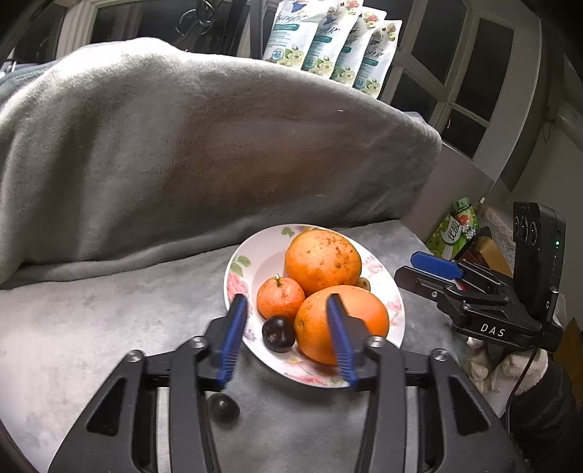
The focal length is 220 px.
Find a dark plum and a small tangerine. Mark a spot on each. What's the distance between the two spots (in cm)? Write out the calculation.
Dark plum: pixel (278, 333), depth ≈ 14.9 cm
Small tangerine: pixel (279, 298), depth ≈ 17.4 cm
Difference in the image plane ≈ 2.0 cm
Depth difference = 17.4 − 14.9 = 2.5 cm
Distance = √(difference in the image plane² + depth difference²) = √(2.0² + 2.5²) = 3.2 cm
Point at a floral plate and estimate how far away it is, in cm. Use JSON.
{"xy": [237, 276], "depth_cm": 19.1}
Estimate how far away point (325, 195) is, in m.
0.274
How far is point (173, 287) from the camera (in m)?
0.189
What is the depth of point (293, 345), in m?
0.169
